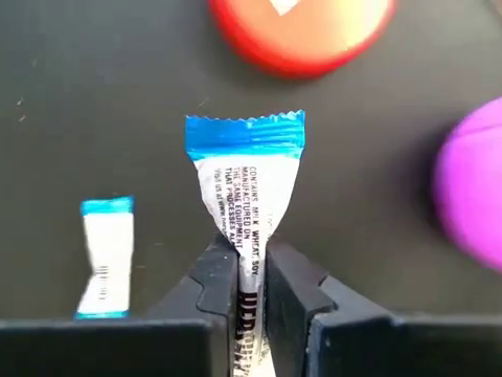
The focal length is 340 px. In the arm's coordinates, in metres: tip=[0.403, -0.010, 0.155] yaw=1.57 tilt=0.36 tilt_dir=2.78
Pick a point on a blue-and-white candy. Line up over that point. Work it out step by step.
Blue-and-white candy: at (244, 183)
Spot straight below the gripper: (206, 208)
Offset right in the image ≈ -0.008 m (measured parallel to the ground, though from here the point appears right of the landing spot)
Offset up in the image ≈ 0.020 m
Image right, in the arm's axes = (cos(yaw), sin(yaw)) = (cos(1.57), sin(1.57)) = (0.001, 1.000)
Image up, in the arm's axes = (-sin(yaw), cos(yaw)) = (-1.000, 0.001)
Move = offset right × image right + offset up × image up = -0.008 × (0.001, 1.000) + 0.020 × (-1.000, 0.001) = (-0.020, -0.008) m
New position = tip + move = (0.403, -0.010) + (-0.020, -0.008) = (0.383, -0.018) m
Length of the move = √((-0.020)² + (-0.008)²) = 0.022 m
Lined up to begin with (within 0.02 m)? 0.022 ≥ 0.02, so no
